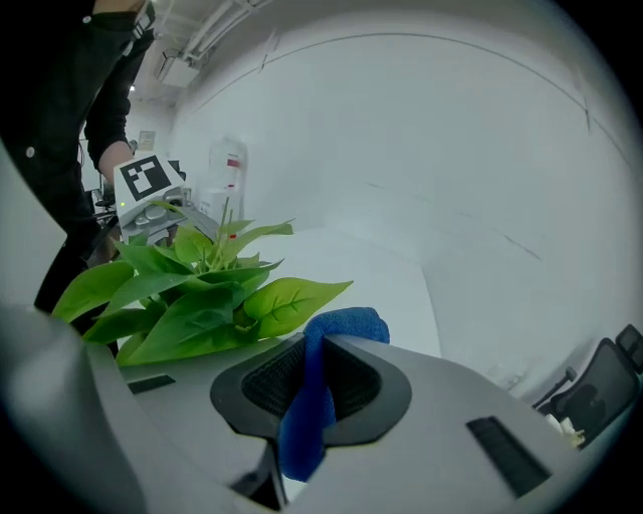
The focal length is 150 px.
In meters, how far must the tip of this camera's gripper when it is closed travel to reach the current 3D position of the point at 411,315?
0.356

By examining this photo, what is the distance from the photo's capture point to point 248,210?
122.7cm

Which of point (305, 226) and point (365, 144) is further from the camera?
point (305, 226)

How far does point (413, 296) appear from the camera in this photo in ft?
1.402

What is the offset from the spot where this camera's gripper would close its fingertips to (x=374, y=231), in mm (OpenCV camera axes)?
(285, -195, 646)

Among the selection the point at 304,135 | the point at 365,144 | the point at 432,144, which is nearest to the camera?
the point at 432,144

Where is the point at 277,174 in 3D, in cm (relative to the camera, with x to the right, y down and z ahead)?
(-29.9, -59.8, 96.7)

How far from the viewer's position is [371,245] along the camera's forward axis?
2.519 ft

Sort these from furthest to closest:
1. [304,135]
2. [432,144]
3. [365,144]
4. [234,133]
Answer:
[234,133] → [304,135] → [365,144] → [432,144]

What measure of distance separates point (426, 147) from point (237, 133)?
155.2 centimetres

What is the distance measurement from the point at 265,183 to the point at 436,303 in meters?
1.355

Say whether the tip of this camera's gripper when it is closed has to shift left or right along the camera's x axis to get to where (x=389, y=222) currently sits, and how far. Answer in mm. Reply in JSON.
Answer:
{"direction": "right", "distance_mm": 347}

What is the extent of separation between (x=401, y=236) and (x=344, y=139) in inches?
23.71

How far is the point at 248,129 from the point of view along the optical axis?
100.8 cm

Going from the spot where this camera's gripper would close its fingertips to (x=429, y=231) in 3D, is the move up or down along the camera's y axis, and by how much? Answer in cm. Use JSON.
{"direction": "up", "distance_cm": 18.2}

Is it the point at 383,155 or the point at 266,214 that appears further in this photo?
the point at 266,214

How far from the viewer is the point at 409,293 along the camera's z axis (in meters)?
0.440

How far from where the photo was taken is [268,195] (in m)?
1.056

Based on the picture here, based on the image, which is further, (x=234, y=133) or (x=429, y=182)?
(x=234, y=133)

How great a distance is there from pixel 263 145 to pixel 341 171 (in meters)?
0.710

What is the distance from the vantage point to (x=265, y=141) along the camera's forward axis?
37.33 inches

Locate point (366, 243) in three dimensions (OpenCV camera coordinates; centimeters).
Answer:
(24.2, -8.2, 77.8)

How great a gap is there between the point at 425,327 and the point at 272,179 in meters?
1.184

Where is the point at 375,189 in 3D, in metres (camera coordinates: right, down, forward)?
(0.274, -0.348, 0.694)

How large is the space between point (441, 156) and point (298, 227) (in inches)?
34.55

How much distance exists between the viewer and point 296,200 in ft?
3.094

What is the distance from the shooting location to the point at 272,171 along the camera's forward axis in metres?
0.984
